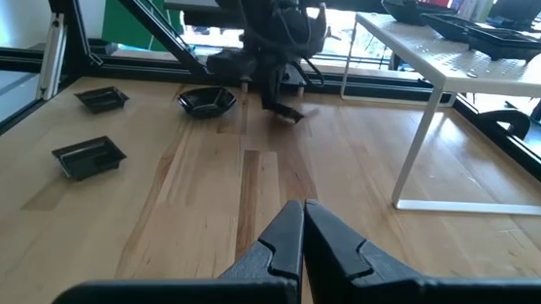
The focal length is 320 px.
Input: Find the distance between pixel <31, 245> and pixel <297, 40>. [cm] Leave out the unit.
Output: 34.7
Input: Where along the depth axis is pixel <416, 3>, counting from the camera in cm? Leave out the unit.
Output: 48.6
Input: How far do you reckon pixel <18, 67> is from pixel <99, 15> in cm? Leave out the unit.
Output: 264.6
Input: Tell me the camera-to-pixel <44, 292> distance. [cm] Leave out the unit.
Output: 23.7
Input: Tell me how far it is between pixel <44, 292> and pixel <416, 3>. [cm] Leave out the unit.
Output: 57.9
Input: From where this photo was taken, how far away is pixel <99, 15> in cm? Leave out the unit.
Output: 278.4
